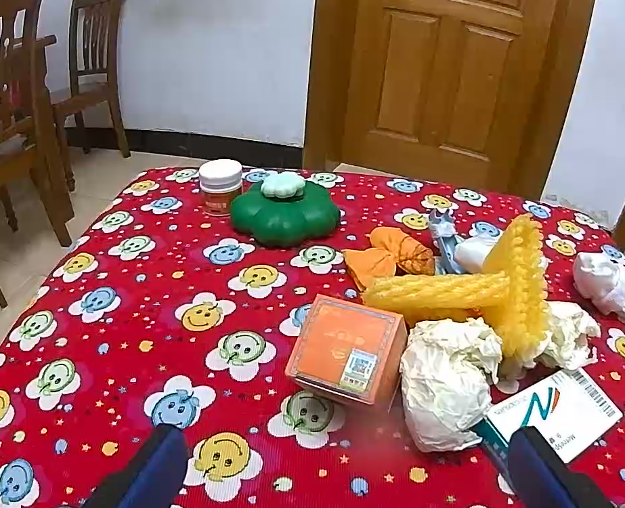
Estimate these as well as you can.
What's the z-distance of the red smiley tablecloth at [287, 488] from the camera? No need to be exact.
7 inches

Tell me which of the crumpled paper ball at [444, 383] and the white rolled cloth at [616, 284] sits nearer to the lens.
the crumpled paper ball

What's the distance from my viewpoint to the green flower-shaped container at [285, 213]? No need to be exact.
14 inches

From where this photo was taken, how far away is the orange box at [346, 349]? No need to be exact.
7 inches

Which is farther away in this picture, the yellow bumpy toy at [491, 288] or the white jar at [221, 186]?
the white jar

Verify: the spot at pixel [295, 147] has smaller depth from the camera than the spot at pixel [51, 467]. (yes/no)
no

